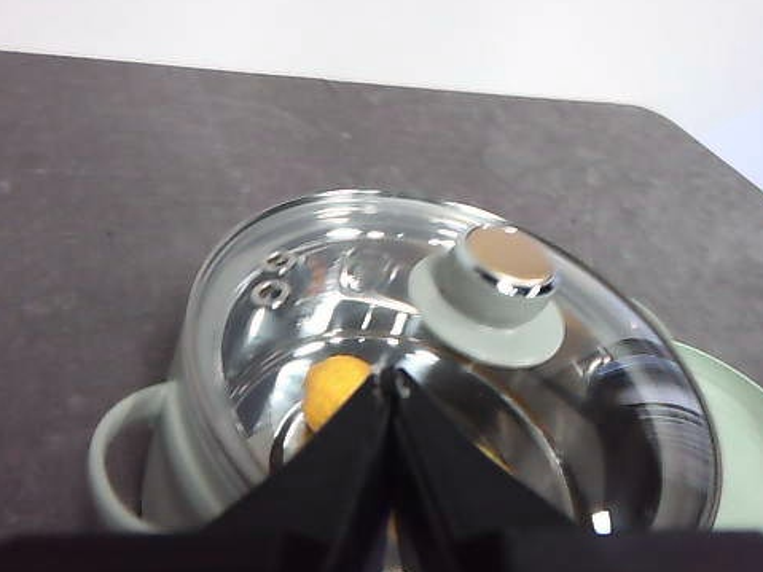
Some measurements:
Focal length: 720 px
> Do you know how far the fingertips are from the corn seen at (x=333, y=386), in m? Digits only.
0.239
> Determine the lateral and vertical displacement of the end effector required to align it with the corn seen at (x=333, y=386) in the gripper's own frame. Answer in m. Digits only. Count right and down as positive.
[-0.028, 0.123]
